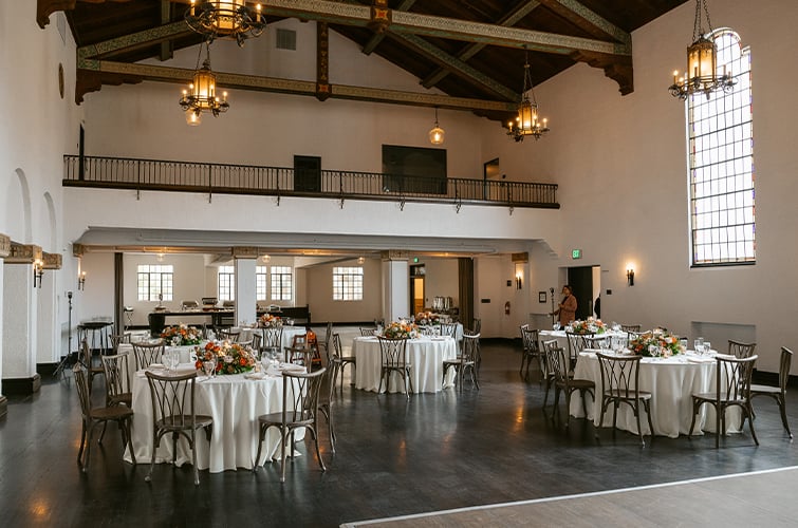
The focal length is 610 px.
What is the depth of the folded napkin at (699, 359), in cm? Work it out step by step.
Opposite edges: (686, 359), (715, 359)
Actual size ≈ 33.1 cm
Size in the image = 715 - 686 = 29 px
Distance from the camera = focal length × actual size / size in the image = 610 × 33.1 / 29 = 696.2 cm
